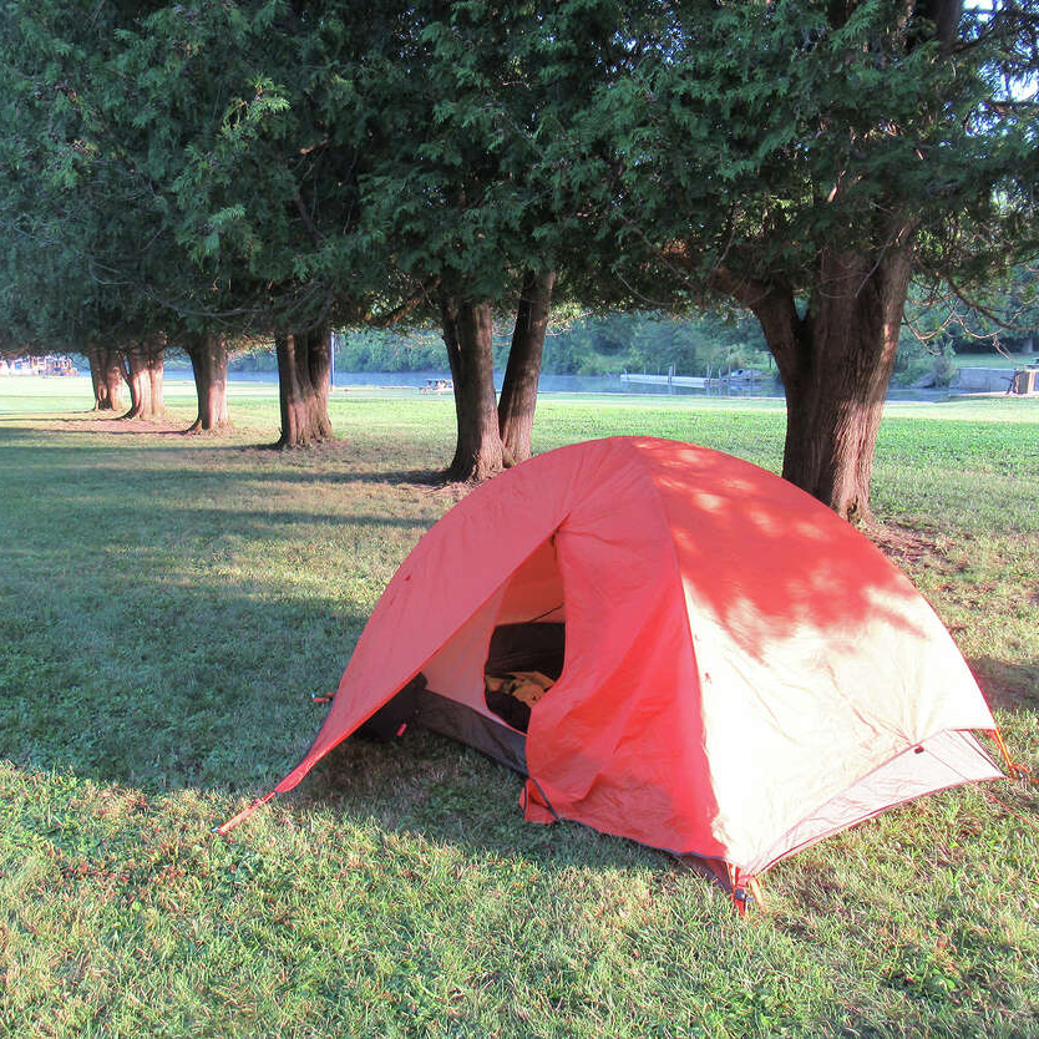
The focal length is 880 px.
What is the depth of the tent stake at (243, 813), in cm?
349.8
